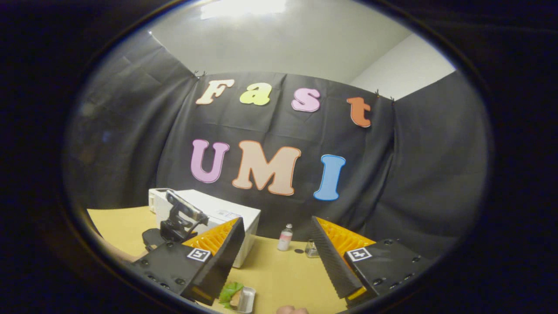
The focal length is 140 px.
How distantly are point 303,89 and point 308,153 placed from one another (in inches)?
20.91

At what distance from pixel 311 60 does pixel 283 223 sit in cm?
209.9

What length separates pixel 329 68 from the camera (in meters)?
1.48

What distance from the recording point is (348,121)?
0.81 meters

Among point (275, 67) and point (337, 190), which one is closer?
point (337, 190)

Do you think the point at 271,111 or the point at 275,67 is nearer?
the point at 271,111

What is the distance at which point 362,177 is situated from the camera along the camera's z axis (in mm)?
746

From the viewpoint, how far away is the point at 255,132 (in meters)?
0.82

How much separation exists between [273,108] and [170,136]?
81.9 centimetres

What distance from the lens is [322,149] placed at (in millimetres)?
792

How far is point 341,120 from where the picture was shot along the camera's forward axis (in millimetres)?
809

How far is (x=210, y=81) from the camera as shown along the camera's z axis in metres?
0.91

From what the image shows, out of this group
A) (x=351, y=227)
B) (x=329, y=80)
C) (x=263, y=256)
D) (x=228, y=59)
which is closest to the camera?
(x=263, y=256)

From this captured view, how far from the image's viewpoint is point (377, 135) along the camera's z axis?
76.3cm

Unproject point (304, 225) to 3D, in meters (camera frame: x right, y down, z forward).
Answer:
(0.148, 0.446, 0.750)

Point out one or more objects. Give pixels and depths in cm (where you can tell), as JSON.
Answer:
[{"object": "microwave", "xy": [218, 213], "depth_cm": 45.7}, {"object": "small tray", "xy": [249, 299]}, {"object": "glass jar", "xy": [311, 248]}, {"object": "small bottle", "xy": [285, 237], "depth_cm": 60.9}]

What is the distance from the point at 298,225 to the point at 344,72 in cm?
219.5

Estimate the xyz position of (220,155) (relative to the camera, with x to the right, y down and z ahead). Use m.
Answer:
(-0.369, -0.035, 0.809)
